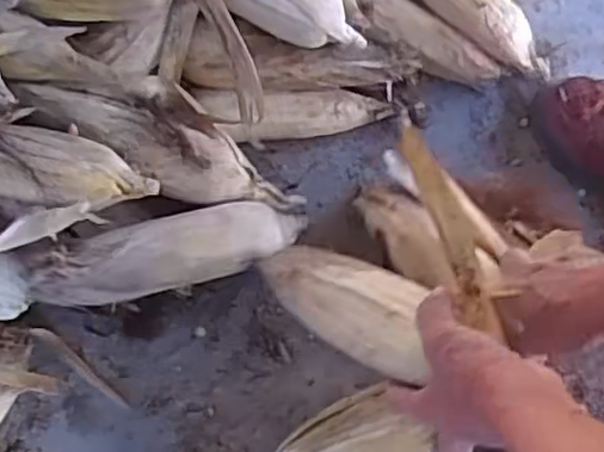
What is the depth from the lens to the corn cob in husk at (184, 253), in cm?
66.0
